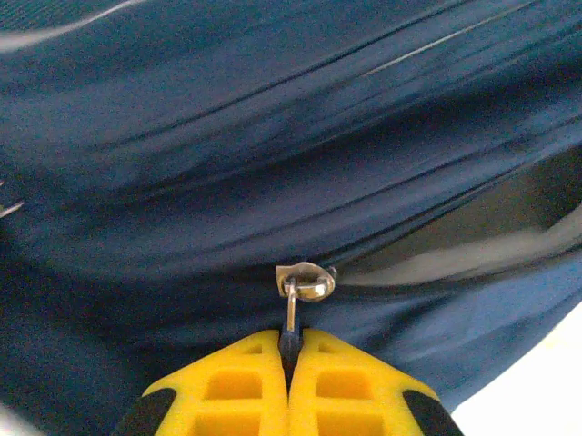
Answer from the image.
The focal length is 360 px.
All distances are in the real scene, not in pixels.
what is distance between point [367, 384] and point [305, 401]
15mm.

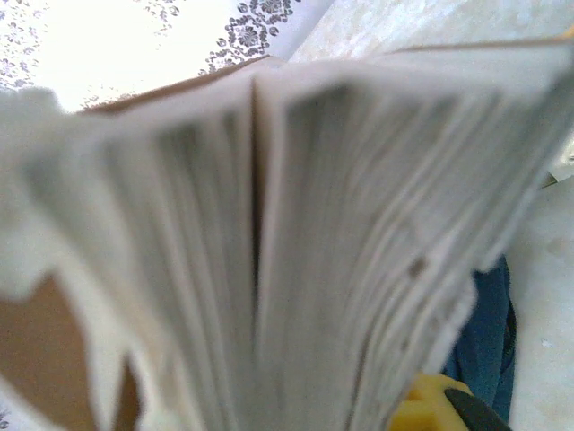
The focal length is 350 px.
what is distance between point [533, 244] and point [529, 363]
72mm.

